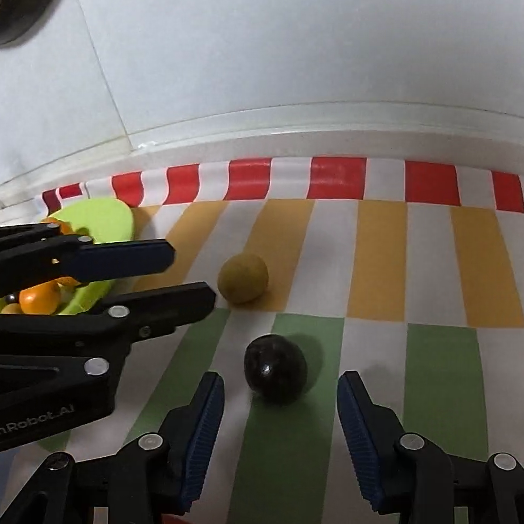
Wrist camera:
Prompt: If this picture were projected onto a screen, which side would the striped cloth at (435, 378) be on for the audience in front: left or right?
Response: right

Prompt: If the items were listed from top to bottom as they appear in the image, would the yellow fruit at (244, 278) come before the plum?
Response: yes

